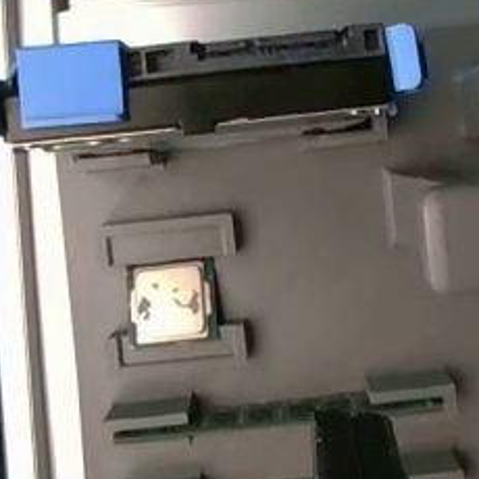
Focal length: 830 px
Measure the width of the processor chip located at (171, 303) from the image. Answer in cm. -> 3.4 centimeters
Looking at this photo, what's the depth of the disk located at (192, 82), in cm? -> 21.2 centimeters
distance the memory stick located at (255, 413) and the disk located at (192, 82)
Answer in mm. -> 190 millimeters
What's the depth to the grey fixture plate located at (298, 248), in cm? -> 36.1 centimeters
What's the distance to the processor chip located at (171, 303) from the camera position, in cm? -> 35.1 centimeters
